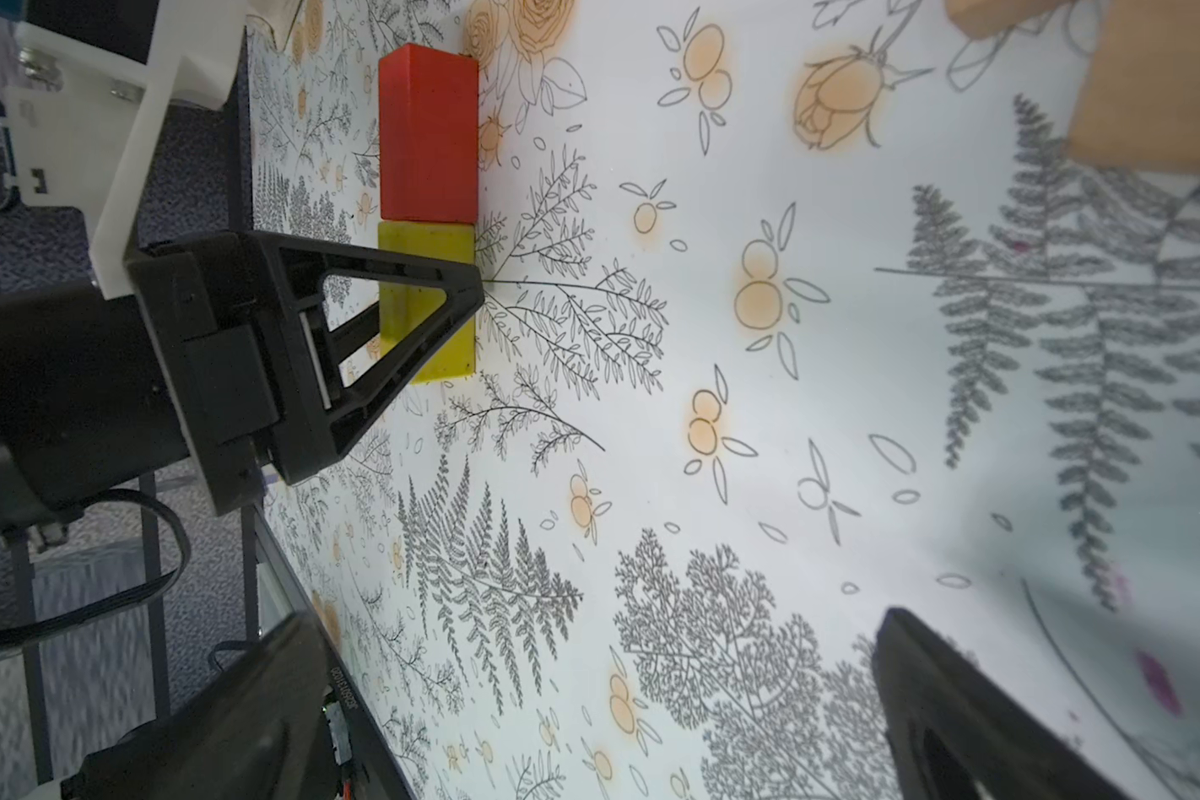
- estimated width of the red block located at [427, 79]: 0.037 m
